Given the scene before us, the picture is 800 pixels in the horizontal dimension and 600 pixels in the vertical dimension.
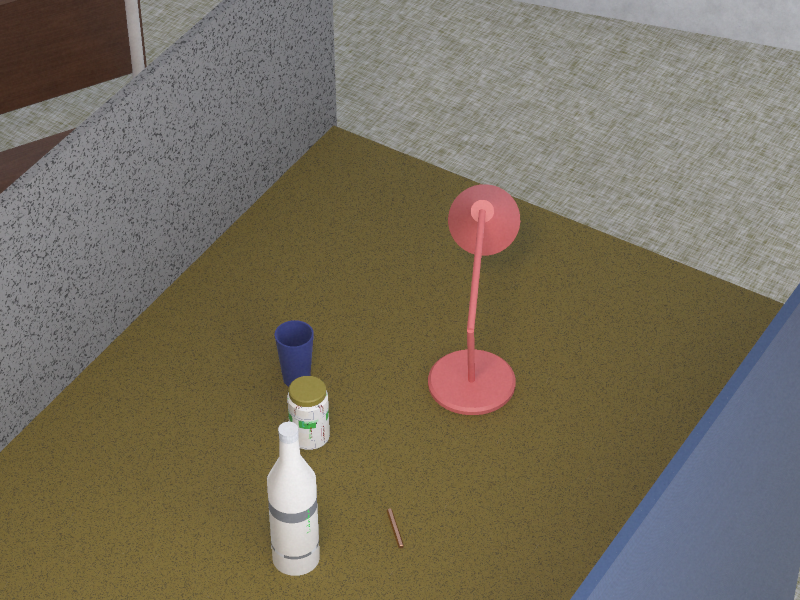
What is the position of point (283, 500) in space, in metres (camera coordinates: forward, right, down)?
(3.431, -0.179, 0.309)

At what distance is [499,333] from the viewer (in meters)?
3.95

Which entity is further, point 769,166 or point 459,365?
point 769,166

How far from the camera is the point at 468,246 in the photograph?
389.4 centimetres

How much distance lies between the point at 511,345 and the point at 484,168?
1.64 m

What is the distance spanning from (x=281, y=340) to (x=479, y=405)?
358 millimetres

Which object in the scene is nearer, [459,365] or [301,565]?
[301,565]

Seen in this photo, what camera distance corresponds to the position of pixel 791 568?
436.4 centimetres

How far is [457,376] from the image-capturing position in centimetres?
384.8

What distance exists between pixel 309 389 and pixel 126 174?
0.48m

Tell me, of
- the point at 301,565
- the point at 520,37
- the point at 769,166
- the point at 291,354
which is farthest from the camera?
the point at 520,37

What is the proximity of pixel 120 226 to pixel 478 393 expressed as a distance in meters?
0.68

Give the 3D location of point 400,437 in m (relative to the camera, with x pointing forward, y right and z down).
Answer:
(3.769, 0.001, 0.233)

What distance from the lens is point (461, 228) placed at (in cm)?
387.2

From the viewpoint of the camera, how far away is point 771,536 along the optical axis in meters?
4.10

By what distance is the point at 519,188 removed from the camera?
5.46 metres

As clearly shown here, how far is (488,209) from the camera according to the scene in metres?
3.82

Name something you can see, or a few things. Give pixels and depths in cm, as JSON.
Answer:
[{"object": "cup", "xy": [294, 349], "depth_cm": 377.6}]
